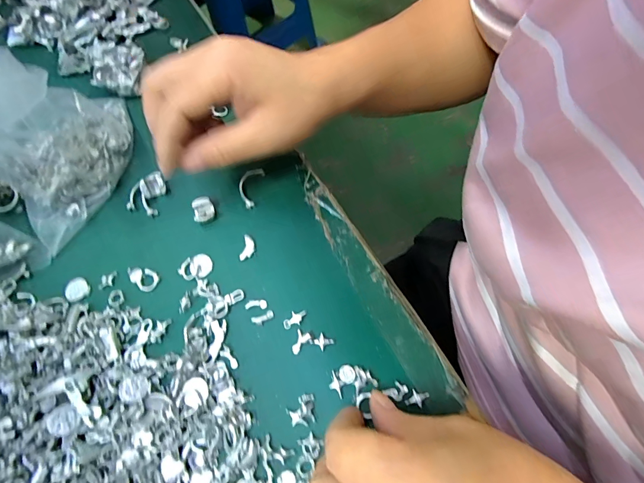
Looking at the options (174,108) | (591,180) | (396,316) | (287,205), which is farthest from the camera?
(287,205)

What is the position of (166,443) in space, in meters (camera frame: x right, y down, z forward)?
(-0.086, 0.111, 0.196)

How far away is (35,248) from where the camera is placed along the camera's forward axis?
25.6 centimetres

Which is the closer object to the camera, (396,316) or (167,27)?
(396,316)

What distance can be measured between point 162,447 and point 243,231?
0.452ft

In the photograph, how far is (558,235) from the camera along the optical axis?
17.5 cm

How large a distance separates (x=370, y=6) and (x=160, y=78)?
60.83 inches

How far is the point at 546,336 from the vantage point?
0.712 feet

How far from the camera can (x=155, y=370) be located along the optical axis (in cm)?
21.8

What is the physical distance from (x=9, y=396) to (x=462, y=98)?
37.5 centimetres

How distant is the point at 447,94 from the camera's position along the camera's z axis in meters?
0.291

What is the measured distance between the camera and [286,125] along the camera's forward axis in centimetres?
21.3

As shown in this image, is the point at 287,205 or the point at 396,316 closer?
the point at 396,316

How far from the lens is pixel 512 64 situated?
0.193 m

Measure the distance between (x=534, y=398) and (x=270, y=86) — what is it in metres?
0.269

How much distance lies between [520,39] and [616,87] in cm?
5.4

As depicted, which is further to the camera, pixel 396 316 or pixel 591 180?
pixel 396 316

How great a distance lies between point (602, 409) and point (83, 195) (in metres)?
0.365

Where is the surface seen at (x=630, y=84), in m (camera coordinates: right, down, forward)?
(0.131, -0.067, 0.152)

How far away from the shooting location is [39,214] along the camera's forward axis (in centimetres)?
26.1

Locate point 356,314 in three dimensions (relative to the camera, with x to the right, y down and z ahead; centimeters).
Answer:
(2.2, 4.7, 23.0)

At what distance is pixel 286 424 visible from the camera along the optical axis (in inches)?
8.08

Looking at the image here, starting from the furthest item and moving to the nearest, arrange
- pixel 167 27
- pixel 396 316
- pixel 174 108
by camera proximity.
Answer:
pixel 167 27, pixel 396 316, pixel 174 108
